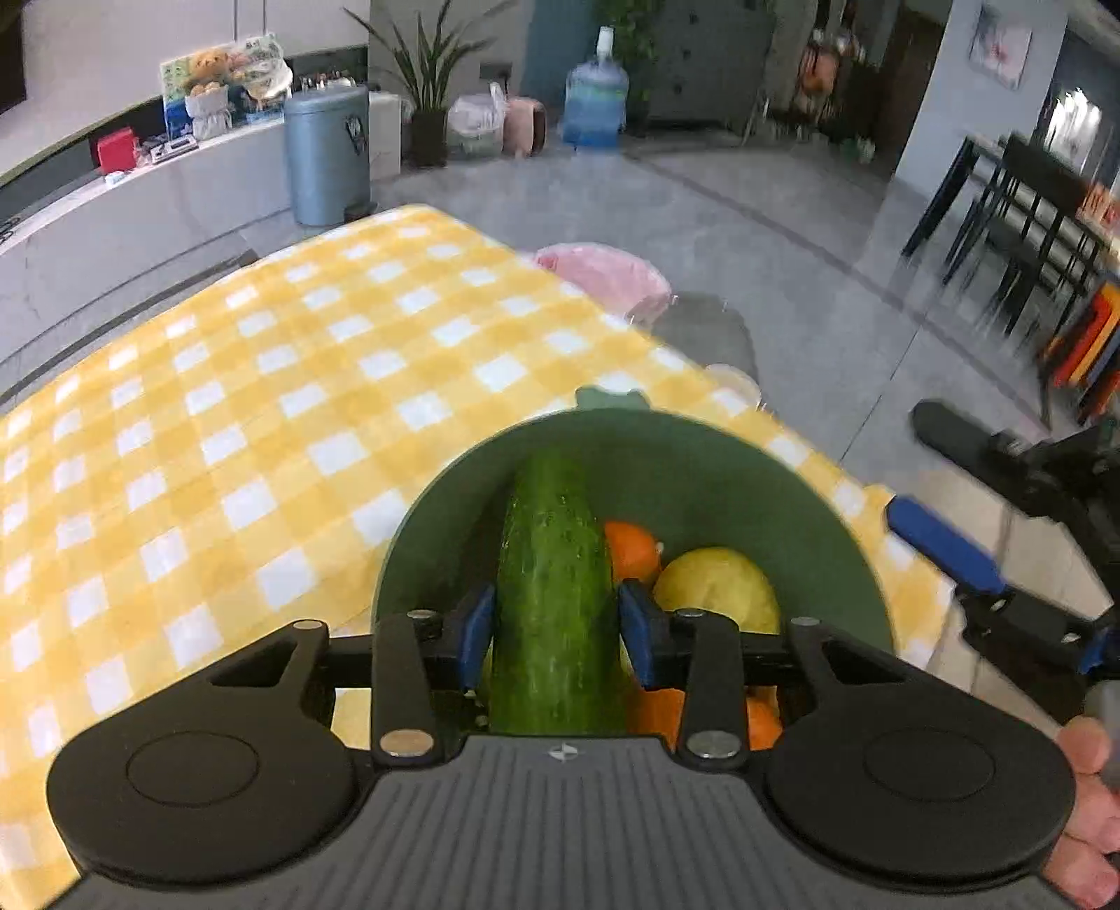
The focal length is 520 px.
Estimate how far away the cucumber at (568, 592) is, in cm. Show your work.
Physical span ~ 3.1 cm
Endpoints: (497, 595), (615, 591)
Span in pixels = sqrt((615 - 497)**2 + (595 - 591)**2) = 118 px
Distance = focal length * physical span / span in pixels = 520 * 3.1 / 118 = 13.7 cm
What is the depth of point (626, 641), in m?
0.121
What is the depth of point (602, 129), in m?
1.965
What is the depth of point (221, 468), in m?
0.256
